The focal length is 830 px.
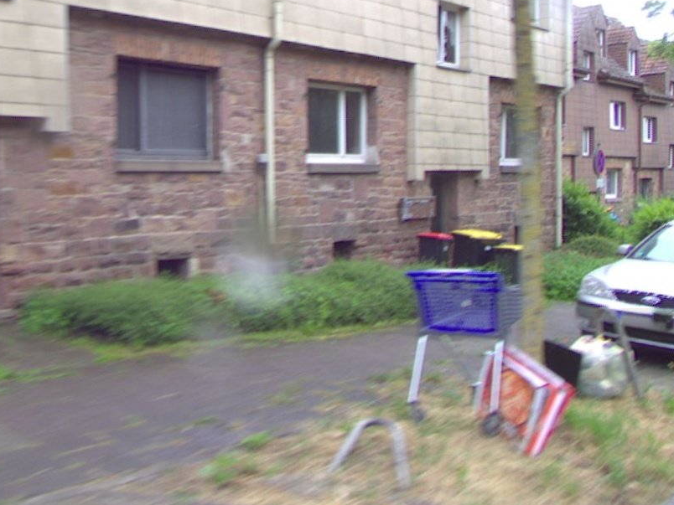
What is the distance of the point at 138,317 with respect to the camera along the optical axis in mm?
7921

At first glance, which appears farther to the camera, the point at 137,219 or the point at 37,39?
the point at 137,219

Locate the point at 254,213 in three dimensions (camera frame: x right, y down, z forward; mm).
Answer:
(-1125, -505, 11339)

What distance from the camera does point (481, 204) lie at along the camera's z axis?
54.0 ft

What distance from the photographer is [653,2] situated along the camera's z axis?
1752 cm

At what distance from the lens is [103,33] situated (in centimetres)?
910

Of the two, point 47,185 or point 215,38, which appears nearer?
point 47,185

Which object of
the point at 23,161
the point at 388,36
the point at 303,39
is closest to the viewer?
the point at 23,161

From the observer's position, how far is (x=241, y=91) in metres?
11.0

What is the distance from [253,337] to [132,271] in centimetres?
189

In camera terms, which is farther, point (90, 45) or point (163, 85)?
point (163, 85)

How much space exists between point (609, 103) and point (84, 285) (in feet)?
99.5

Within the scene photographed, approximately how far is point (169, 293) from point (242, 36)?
394 cm

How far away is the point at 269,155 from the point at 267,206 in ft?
2.24

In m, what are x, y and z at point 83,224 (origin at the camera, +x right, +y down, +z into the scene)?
(-2.82, -0.28, 8.99)

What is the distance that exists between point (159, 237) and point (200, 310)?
5.78ft

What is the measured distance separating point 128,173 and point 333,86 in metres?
4.51

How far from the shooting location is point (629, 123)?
37.5m

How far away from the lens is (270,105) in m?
11.3

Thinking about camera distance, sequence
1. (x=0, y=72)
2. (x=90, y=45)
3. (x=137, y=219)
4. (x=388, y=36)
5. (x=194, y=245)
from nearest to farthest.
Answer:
1. (x=0, y=72)
2. (x=90, y=45)
3. (x=137, y=219)
4. (x=194, y=245)
5. (x=388, y=36)

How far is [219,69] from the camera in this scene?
35.2 ft

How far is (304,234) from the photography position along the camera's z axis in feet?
40.0

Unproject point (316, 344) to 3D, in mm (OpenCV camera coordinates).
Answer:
(-232, 892, 8639)
